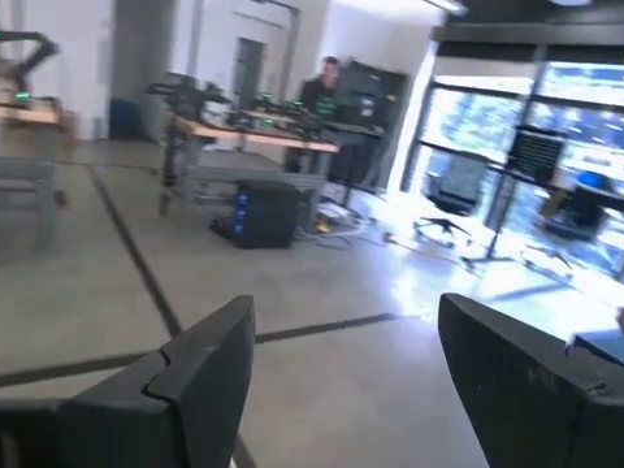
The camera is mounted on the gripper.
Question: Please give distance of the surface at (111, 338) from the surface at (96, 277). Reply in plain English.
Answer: The straight-line distance between the surface at (111, 338) and the surface at (96, 277) is 2.0 ft.

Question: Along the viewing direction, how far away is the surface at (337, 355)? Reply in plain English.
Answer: The camera sees the surface at (337, 355) at a depth of 6.9 ft.

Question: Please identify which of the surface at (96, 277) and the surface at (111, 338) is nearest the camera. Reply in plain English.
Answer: In the depth comparison of the surface at (96, 277) and the surface at (111, 338), the closer one is the surface at (111, 338).

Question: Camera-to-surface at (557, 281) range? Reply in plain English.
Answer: The depth of the surface at (557, 281) is 12.7 ft.

